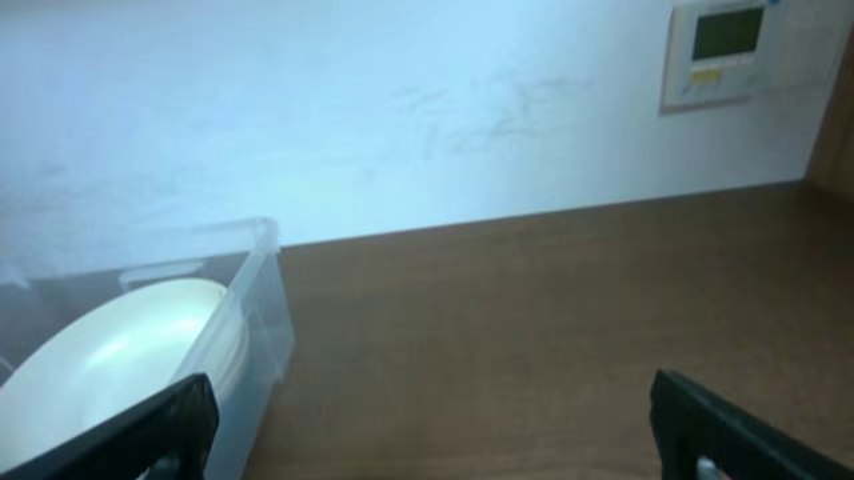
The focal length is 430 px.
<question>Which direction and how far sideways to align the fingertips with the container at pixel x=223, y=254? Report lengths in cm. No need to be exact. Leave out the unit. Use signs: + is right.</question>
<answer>-21</answer>
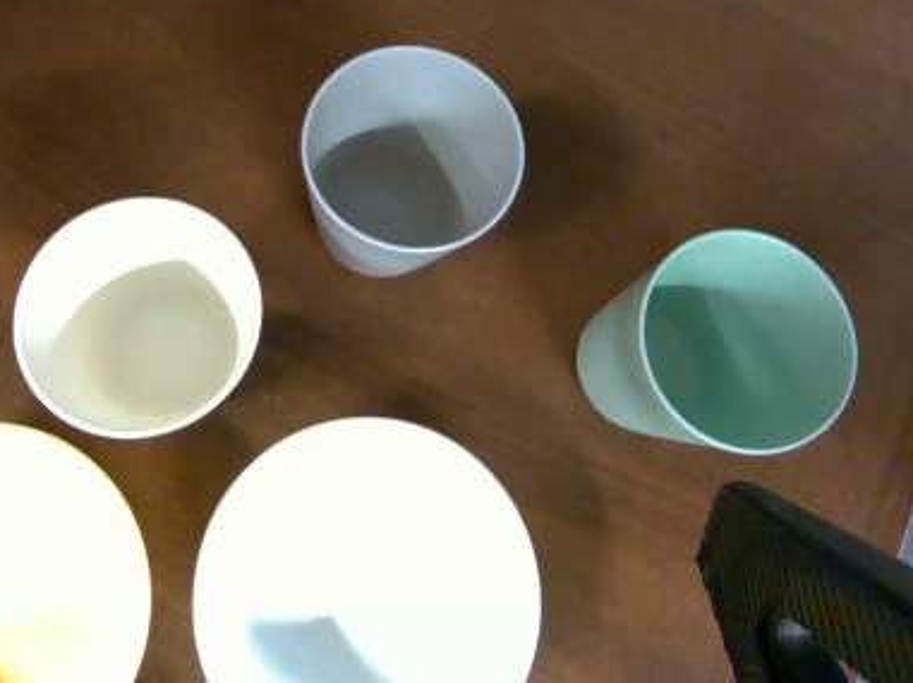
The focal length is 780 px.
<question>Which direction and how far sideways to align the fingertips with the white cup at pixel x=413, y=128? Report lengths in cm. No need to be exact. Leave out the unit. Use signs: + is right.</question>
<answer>3</answer>
